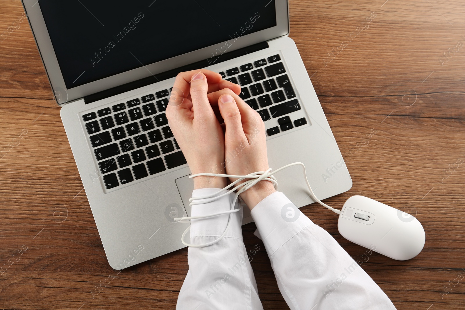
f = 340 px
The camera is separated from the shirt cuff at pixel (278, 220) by 16.1 inches.
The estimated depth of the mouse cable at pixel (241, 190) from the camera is 16.8 inches.
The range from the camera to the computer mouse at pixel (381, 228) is 16.1 inches.
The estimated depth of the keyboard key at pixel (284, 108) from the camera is 17.8 inches.
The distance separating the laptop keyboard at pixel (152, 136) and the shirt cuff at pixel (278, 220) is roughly 7.6 inches.
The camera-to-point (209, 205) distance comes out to 16.4 inches.
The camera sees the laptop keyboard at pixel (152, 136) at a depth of 17.5 inches.
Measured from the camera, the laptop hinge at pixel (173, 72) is 18.3 inches away.
